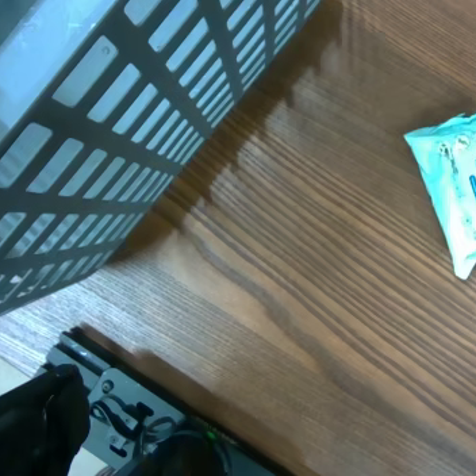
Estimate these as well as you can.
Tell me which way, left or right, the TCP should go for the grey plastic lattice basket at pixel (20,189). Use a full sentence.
To center on the grey plastic lattice basket at pixel (20,189), the arm must translate left.
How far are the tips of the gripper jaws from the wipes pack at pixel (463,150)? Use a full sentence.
The wipes pack at pixel (463,150) lies roughly 298 mm from the fingertips.
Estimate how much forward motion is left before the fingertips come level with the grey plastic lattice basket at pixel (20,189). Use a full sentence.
Counting only the direction the gripper points, the grey plastic lattice basket at pixel (20,189) is ahead of the jaw tips by 78 mm.
